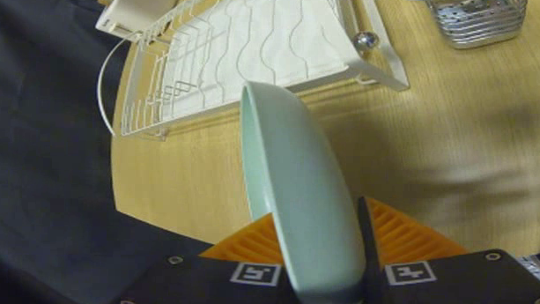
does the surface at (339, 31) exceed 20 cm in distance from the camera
no

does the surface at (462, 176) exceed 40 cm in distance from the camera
no

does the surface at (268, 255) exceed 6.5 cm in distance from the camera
yes

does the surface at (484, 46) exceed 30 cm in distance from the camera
no

